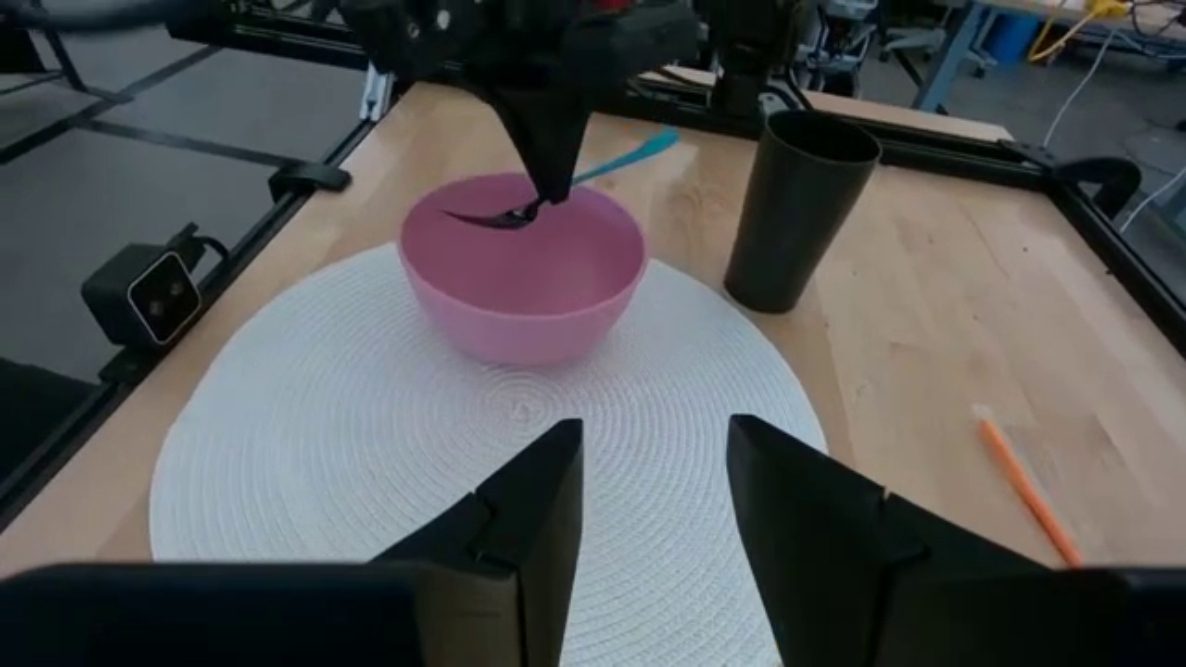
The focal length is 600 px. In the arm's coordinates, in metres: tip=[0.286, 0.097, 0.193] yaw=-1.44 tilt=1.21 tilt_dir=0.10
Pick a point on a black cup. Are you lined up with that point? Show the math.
Black cup: at (829, 169)
Where the gripper would land, going straight down: below the picture
Offset right in the picture ≈ 0.139 m
Offset up in the picture ≈ 0.270 m
Picture right, in the arm's axes = (cos(yaw), sin(yaw)) = (cos(-1.44), sin(-1.44)) = (0.130, -0.991)
Picture up, in the arm's axes = (-sin(yaw), cos(yaw)) = (0.991, 0.130)
Move = offset right * picture right + offset up * picture up = 0.139 * (0.130, -0.991) + 0.270 * (0.991, 0.130) = (0.286, -0.103) m
New position = tip + move = (0.286, 0.097) + (0.286, -0.103) = (0.572, -0.006) m
Distance to move = sqrt(0.286^2 + (-0.103)^2) = 0.304 m
Lined up (within 0.02 m)? 0.304 >= 0.02, so no
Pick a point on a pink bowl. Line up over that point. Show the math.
Pink bowl: at (525, 289)
Where the gripper would land, going straight down: below the picture
Offset right in the picture ≈ -0.044 m
Offset up in the picture ≈ 0.267 m
Picture right, in the arm's axes = (cos(yaw), sin(yaw)) = (cos(-1.44), sin(-1.44)) = (0.130, -0.991)
Picture up, in the arm's axes = (-sin(yaw), cos(yaw)) = (0.991, 0.130)
Move = offset right * picture right + offset up * picture up = -0.044 * (0.130, -0.991) + 0.267 * (0.991, 0.130) = (0.259, 0.078) m
New position = tip + move = (0.286, 0.097) + (0.259, 0.078) = (0.545, 0.175) m
Distance to move = sqrt(0.259^2 + 0.078^2) = 0.270 m
Lined up already (within 0.02 m)? 0.270 >= 0.02, so no
